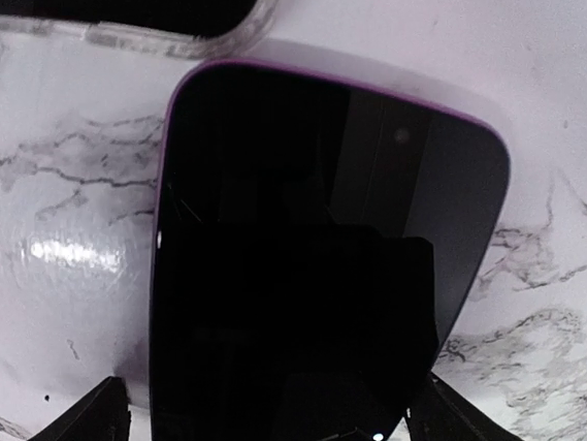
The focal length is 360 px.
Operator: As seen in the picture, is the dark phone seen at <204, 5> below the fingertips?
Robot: no
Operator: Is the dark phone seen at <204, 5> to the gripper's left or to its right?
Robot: left
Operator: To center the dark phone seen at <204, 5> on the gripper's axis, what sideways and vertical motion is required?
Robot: left 1.3 cm, then up 9.9 cm
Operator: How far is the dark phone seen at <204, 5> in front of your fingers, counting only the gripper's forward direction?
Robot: 1.3 cm
